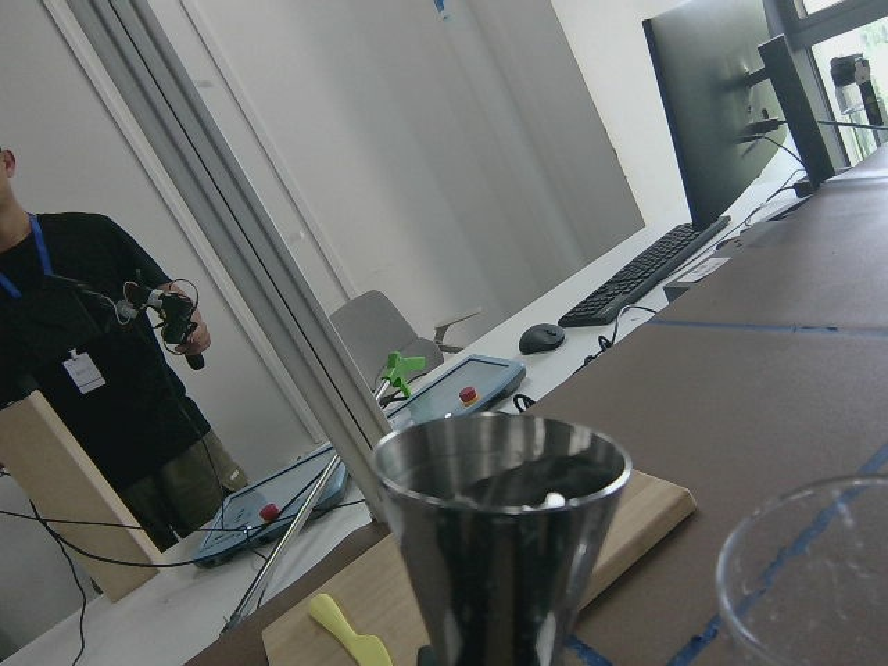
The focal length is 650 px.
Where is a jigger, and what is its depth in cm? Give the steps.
Location: (509, 576)
Edge pixels: (396, 539), (602, 539)
Span in pixels = 602 − 396 = 206 px
True span ≈ 5.9 cm
Depth = focal length × true span / span in pixels = 650 × 5.9 / 206 = 18.6 cm
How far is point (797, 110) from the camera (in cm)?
103.7
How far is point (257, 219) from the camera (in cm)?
62.7
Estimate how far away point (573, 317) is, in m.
1.28
